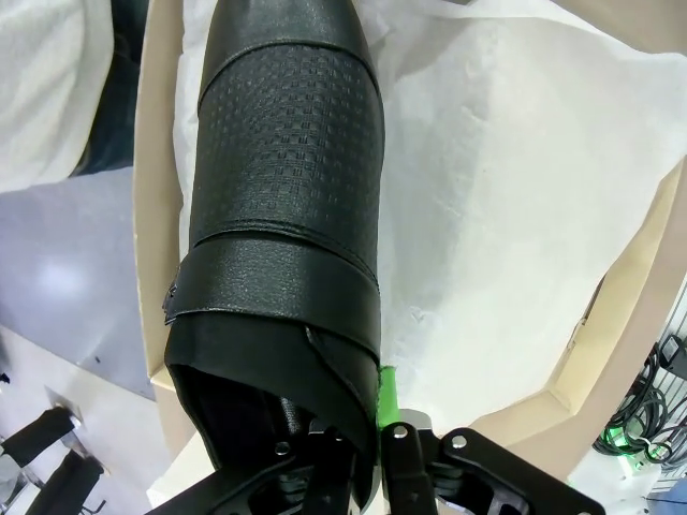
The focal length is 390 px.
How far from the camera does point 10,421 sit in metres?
2.598

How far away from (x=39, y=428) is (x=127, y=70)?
8.491 ft

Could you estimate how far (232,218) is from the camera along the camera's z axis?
9.8cm

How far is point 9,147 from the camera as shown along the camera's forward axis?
11.10 inches

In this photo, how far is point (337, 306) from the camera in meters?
0.093

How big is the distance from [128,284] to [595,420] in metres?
1.763

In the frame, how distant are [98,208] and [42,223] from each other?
442 mm

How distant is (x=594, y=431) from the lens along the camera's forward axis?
347 mm

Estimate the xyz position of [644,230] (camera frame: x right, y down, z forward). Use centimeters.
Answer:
(26.6, -3.4, 25.8)

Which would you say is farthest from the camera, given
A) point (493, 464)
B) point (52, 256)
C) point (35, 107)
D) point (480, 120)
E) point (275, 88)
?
point (52, 256)

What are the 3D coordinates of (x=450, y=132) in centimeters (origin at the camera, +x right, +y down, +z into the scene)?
(5.9, -6.9, 18.3)

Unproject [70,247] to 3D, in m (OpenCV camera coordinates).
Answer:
(-1.265, -0.110, 1.593)

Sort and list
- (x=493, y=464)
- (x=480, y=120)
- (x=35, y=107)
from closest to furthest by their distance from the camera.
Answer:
(x=493, y=464), (x=480, y=120), (x=35, y=107)

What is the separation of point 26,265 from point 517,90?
2.327 meters

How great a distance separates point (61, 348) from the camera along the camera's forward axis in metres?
1.886

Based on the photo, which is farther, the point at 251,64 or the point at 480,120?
the point at 480,120

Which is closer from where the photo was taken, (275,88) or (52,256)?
(275,88)

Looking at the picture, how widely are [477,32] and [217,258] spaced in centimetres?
15.7

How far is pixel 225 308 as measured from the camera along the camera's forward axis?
8.5 centimetres

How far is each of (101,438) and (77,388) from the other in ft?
1.510

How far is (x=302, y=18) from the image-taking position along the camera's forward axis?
105 mm

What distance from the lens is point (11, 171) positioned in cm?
30.6

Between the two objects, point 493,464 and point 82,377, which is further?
point 82,377
